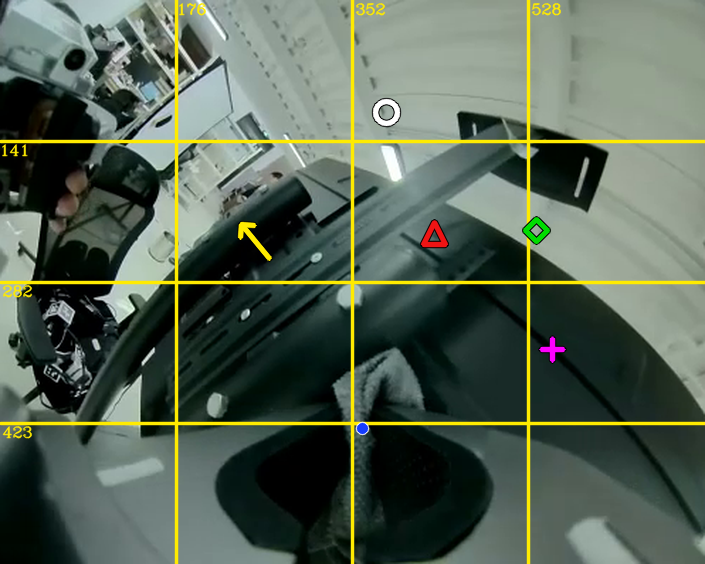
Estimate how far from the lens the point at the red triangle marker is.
about 30 centimeters
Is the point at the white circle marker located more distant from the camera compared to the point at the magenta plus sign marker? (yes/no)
yes
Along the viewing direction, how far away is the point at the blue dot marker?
about 9 centimeters
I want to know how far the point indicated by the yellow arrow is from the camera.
about 23 centimeters
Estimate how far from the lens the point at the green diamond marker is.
about 124 centimeters
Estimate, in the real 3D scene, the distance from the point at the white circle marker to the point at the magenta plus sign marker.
about 251 centimeters
